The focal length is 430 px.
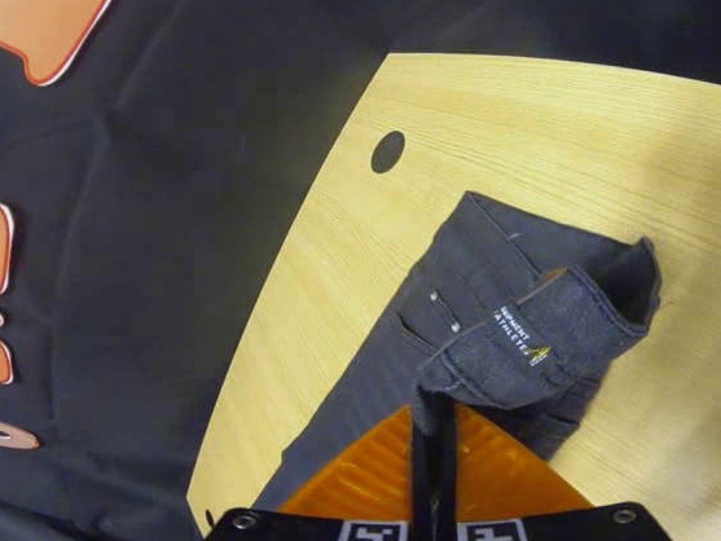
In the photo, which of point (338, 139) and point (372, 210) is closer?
point (372, 210)

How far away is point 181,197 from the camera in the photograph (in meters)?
0.488

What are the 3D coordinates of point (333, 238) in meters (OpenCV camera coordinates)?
(-0.033, -0.043, 0.498)

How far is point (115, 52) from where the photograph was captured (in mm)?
341

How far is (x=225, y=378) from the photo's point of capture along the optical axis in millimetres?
698

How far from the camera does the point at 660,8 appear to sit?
38.6cm

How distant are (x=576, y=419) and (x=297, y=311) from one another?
38.5cm

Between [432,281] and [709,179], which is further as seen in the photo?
[432,281]

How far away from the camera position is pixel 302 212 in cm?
59.0

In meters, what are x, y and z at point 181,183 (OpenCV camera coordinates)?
(-0.228, -0.117, 0.478)

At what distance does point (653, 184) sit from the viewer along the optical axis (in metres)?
0.195

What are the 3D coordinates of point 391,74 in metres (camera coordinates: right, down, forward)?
(0.035, -0.300, 0.504)

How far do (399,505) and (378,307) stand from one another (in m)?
0.311

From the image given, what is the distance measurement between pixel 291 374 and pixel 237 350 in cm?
20.8

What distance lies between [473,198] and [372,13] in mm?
388

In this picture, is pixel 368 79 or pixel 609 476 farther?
pixel 368 79

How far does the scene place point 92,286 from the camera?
0.482m

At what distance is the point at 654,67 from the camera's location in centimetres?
50.8

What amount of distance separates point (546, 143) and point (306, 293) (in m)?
0.351

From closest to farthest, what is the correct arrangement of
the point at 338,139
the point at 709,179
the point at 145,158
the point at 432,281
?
the point at 709,179
the point at 432,281
the point at 145,158
the point at 338,139

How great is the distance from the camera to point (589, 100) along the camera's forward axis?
24.1cm

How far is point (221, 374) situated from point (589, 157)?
673mm

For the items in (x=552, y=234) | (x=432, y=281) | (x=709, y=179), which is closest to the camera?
(x=709, y=179)
